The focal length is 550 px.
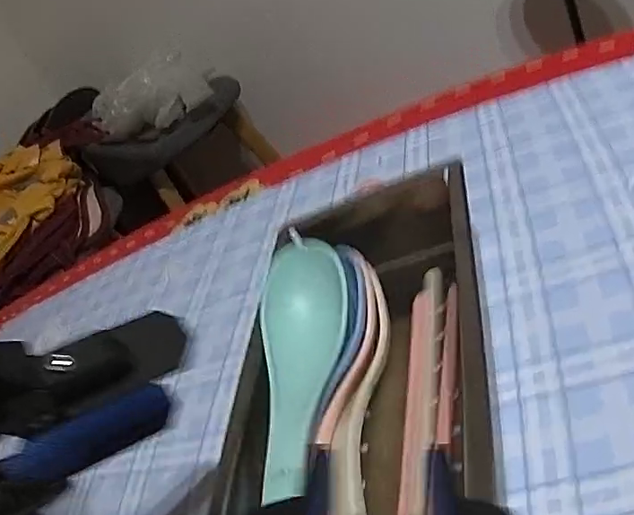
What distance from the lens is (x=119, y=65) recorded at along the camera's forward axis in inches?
45.76

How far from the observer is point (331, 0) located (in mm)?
1029

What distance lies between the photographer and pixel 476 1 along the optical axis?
0.985 m

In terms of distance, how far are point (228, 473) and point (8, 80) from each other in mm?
1266

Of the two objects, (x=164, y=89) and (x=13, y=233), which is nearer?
(x=13, y=233)

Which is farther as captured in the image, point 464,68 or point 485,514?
point 464,68

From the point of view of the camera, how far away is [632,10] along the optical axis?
897 mm

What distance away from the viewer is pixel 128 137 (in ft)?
3.158

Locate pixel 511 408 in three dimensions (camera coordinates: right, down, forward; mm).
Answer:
(69, 53, 182)

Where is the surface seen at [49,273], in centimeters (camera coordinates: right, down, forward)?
(-41.3, 1.5, 78.2)

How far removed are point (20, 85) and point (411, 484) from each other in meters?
1.314

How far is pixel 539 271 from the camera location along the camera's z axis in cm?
22.1

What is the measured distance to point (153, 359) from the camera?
139 mm

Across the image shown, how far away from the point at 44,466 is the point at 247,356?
0.094 m

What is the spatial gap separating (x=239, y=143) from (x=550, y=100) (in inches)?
36.33

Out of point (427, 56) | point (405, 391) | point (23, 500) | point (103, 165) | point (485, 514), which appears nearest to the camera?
point (485, 514)

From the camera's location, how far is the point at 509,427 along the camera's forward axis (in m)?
0.176

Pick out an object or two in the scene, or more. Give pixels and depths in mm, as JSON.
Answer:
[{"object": "metal utensil tray", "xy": [474, 351], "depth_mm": 157}, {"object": "mint green spoon", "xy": [296, 338], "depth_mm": 213}]
